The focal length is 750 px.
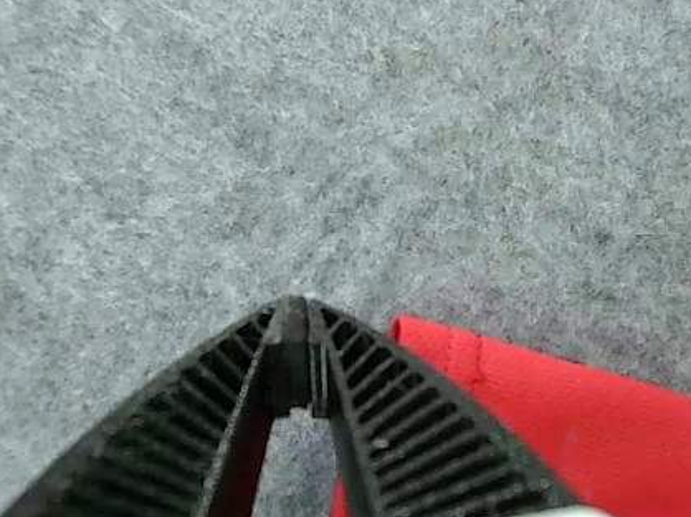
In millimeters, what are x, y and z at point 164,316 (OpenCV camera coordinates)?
(-39, 12, 164)

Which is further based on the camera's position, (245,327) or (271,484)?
(271,484)

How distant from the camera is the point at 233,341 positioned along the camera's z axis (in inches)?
4.64

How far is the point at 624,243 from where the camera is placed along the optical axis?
179 mm

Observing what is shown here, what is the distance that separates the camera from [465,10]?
0.183 m

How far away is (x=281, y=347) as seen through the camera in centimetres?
12.0

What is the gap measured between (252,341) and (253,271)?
0.047 m

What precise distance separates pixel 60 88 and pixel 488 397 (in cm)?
11.6

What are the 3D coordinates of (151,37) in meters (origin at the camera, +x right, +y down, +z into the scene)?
(-0.046, -0.052, 0.172)

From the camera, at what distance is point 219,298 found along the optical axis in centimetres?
16.5

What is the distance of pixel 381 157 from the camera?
0.174m

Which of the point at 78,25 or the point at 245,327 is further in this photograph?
the point at 78,25

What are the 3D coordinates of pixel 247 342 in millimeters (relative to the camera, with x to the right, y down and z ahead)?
(-16, 13, 120)

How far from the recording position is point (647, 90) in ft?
0.612

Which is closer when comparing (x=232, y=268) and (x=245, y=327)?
(x=245, y=327)

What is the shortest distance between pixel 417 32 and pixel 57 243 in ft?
0.320

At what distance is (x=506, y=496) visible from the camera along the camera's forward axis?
0.084m

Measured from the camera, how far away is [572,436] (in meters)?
0.155

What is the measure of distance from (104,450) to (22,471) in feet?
0.241

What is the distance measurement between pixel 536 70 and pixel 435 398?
0.357 feet
